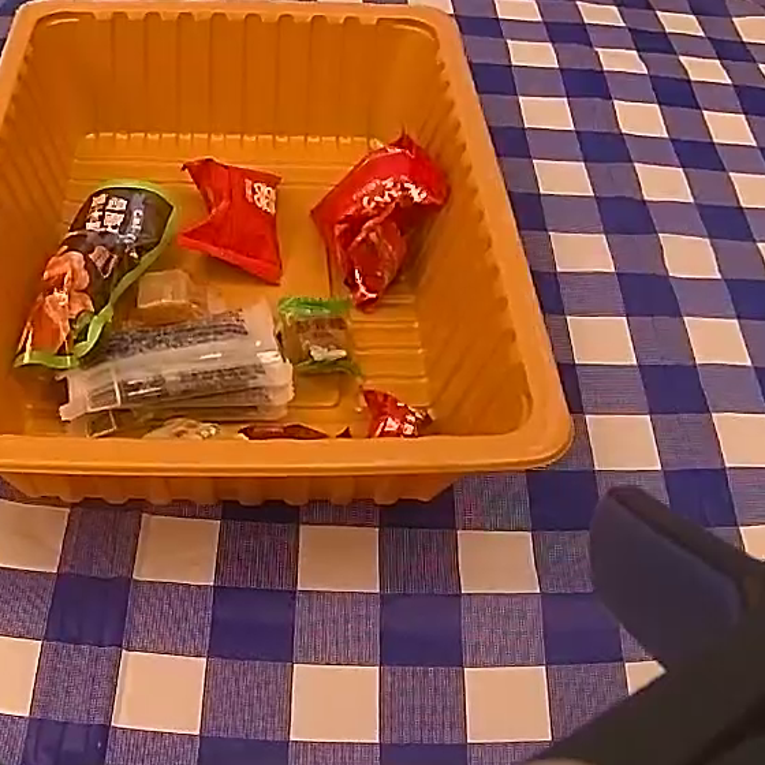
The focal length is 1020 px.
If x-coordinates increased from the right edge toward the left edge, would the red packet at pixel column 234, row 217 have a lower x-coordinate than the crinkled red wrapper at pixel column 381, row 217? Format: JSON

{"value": "no"}

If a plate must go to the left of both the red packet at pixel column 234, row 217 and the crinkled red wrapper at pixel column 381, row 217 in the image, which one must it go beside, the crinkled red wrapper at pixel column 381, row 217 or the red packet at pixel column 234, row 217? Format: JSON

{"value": "the red packet"}

